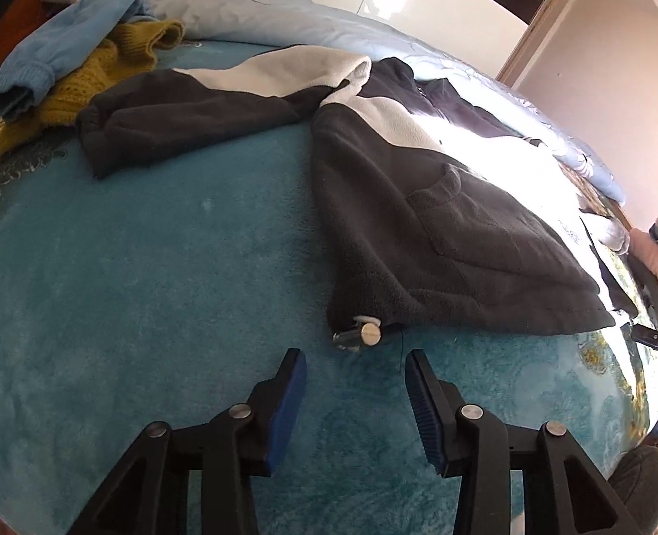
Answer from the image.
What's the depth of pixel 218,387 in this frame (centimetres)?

10.6

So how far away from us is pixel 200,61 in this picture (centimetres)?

32.1

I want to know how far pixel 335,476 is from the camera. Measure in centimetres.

9.6

